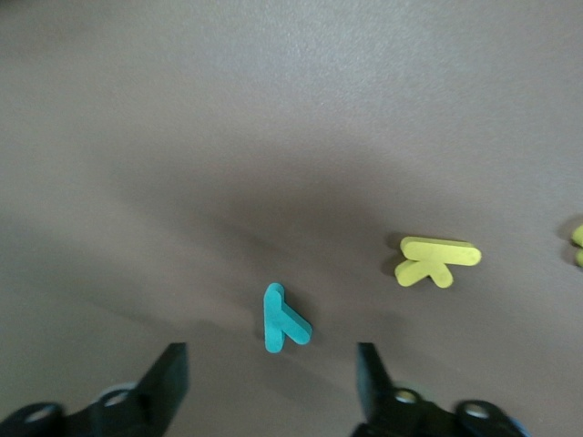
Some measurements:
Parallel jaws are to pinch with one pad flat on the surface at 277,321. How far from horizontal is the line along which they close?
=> 85 deg
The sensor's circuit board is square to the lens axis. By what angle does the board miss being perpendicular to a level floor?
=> 73 deg
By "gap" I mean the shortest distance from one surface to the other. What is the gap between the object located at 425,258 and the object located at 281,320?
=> 46 mm
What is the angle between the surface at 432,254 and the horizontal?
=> 1 deg
